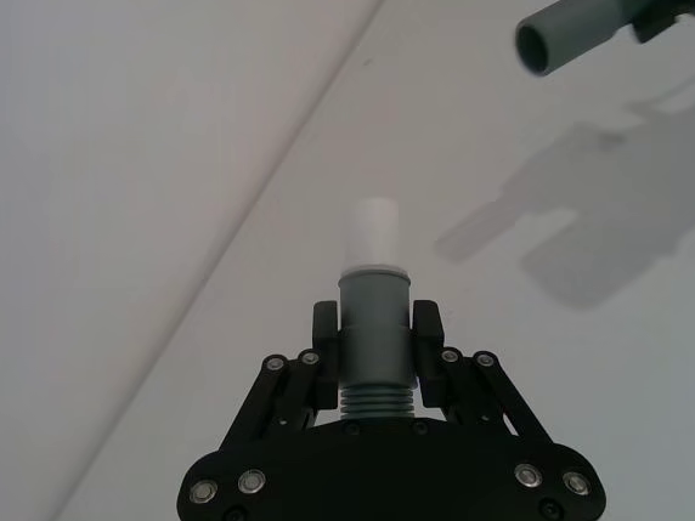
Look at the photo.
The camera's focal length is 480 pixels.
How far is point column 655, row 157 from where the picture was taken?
13.2 inches
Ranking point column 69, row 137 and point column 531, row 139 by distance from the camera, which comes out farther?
point column 531, row 139
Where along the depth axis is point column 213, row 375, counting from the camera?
14.5 inches
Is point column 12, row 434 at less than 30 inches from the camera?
yes
